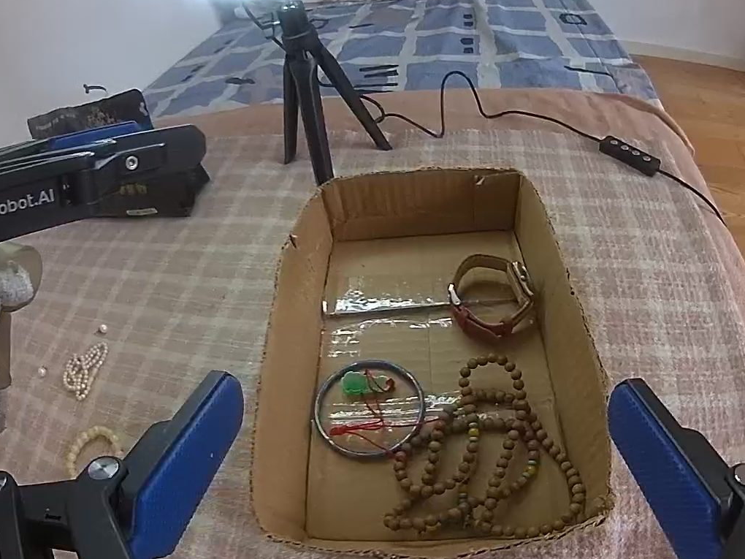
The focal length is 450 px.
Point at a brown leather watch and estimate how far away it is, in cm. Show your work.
Pixel: (517, 277)
Edge pixels: (452, 309), (530, 282)
Size in pixels = sqrt((530 - 452)^2 + (309 - 282)^2) = 83 px
Actual size: about 5.6 cm
Distance from the camera = focal length * actual size / size in pixels = 450 * 5.6 / 83 = 30.4 cm
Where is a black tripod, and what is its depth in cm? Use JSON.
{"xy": [306, 55], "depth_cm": 36.1}
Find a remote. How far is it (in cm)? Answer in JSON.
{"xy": [614, 147], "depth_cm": 44.5}
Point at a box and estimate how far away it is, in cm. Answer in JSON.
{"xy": [375, 247], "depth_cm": 37.0}
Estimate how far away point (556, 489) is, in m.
0.22
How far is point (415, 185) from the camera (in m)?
0.35
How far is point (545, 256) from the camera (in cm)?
29.7
